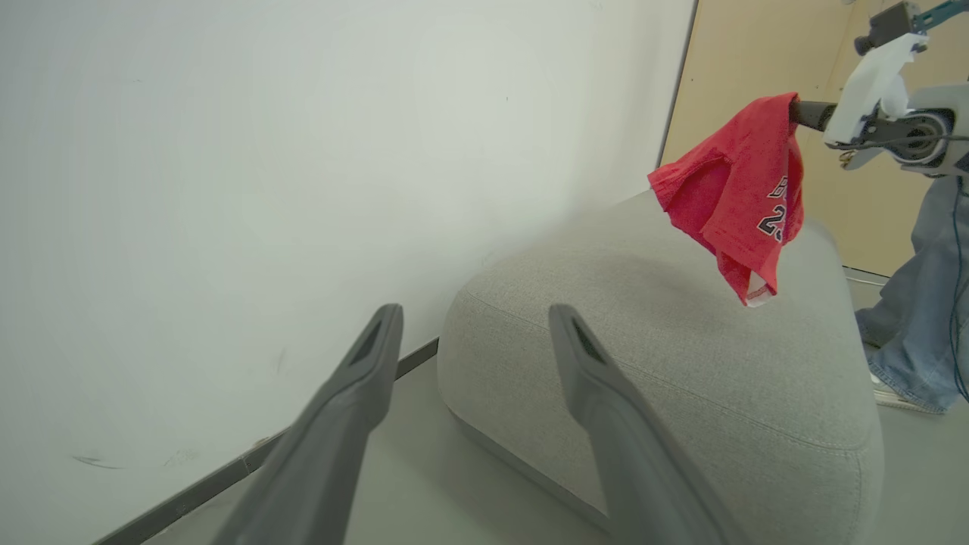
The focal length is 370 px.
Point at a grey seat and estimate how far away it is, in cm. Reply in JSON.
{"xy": [748, 375], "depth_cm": 40.0}
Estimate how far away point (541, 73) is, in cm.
93.5
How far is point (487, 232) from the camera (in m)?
0.98
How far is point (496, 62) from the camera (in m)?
0.80
